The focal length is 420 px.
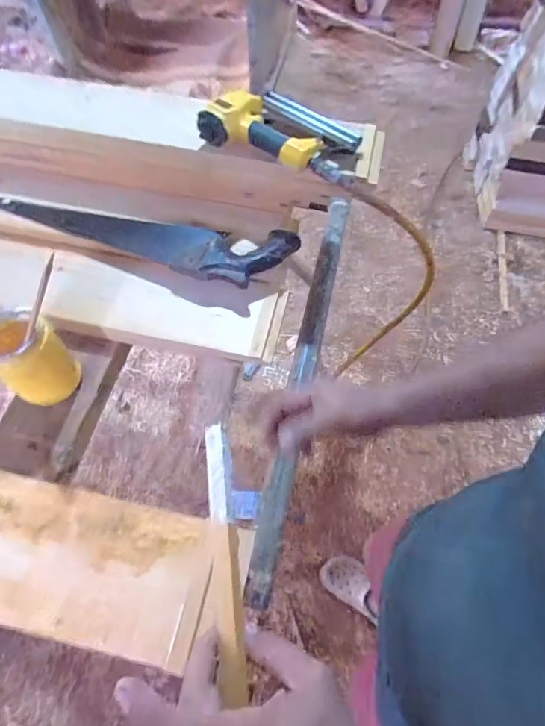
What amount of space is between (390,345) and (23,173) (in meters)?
1.323

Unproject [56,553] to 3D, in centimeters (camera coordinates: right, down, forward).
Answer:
(-25.4, 22.2, 51.2)

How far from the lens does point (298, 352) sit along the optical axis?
0.787 meters

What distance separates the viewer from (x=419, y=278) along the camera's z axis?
6.171 ft

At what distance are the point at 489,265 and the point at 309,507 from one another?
4.438ft

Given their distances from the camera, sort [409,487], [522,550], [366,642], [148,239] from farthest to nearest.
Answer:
1. [409,487]
2. [366,642]
3. [148,239]
4. [522,550]

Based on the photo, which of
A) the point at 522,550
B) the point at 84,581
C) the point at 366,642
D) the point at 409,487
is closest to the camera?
the point at 522,550

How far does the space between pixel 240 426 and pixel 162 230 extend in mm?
895

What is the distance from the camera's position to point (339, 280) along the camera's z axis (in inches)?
72.10

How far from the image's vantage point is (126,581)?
506 millimetres

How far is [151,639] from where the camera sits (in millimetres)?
482

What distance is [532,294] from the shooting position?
1768mm

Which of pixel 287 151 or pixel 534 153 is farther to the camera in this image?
pixel 534 153

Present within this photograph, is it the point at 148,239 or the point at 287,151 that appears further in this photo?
the point at 148,239

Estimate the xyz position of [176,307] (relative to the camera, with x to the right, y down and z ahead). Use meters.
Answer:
(-0.164, -0.097, 0.716)

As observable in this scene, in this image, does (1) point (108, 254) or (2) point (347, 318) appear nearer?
(1) point (108, 254)

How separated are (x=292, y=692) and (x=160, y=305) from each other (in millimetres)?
572

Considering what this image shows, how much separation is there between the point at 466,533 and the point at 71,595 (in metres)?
0.432

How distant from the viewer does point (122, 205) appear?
831 millimetres

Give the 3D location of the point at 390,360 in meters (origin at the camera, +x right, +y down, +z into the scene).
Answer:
(0.463, -0.013, 1.635)

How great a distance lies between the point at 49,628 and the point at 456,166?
2.378 metres

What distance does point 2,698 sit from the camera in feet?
3.868

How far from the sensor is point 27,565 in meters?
0.505
